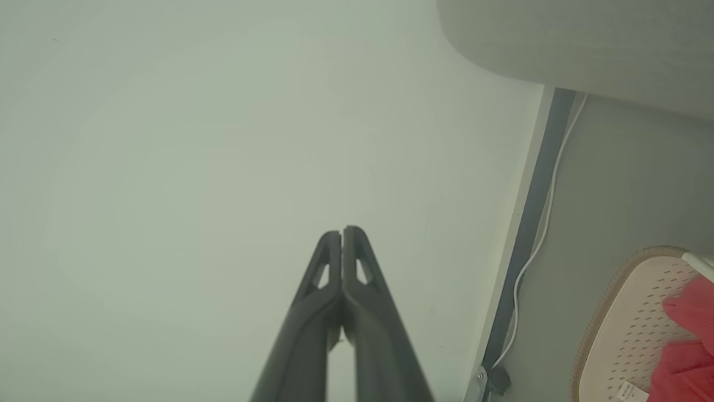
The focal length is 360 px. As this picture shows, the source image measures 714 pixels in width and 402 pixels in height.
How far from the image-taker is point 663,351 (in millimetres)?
455

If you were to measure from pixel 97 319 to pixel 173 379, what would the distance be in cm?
23.8

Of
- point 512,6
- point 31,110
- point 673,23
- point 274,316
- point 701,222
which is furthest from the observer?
point 274,316

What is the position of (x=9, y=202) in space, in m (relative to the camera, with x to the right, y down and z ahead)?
(-0.637, 0.002, 0.615)

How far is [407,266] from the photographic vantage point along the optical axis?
0.831m

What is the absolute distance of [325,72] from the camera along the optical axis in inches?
24.69

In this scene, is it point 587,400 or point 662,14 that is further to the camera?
point 587,400

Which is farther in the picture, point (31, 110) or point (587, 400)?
point (31, 110)

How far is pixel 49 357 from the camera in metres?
0.773

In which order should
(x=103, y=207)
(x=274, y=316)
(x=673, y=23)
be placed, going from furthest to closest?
1. (x=274, y=316)
2. (x=103, y=207)
3. (x=673, y=23)

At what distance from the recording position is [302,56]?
0.609 m

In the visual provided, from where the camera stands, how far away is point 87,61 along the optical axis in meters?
0.549

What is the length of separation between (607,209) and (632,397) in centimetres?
30.0

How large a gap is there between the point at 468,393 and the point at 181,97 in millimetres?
1038

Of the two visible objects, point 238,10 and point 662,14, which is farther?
point 238,10

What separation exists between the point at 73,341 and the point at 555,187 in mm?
1105

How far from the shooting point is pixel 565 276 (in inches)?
29.20

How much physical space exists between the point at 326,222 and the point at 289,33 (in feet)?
1.178

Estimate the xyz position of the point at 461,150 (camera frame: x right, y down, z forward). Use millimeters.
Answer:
(206, -101, 731)

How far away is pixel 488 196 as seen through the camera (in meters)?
0.787

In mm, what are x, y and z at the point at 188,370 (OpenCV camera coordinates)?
(-412, 414, 851)

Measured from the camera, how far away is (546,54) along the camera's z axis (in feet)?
0.917

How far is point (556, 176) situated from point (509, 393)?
1.926 feet
